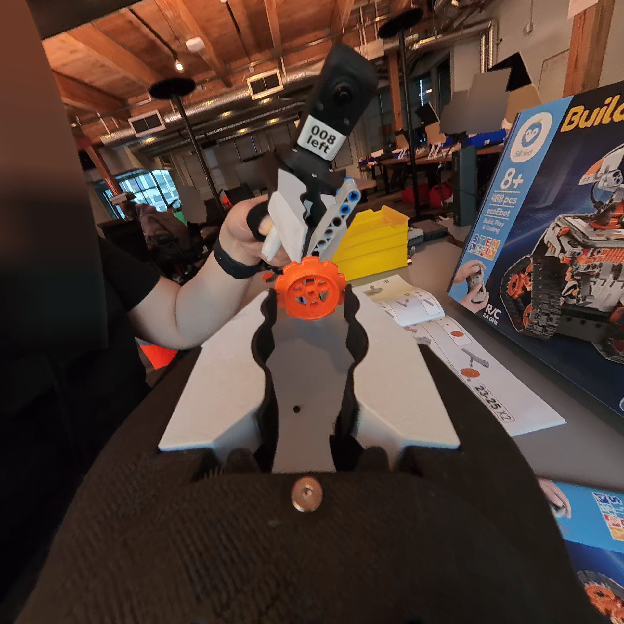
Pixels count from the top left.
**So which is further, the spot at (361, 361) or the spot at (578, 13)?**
the spot at (578, 13)

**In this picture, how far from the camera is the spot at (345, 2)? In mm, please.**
4173 mm

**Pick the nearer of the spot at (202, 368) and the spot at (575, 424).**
the spot at (202, 368)

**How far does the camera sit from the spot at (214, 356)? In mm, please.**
88 mm

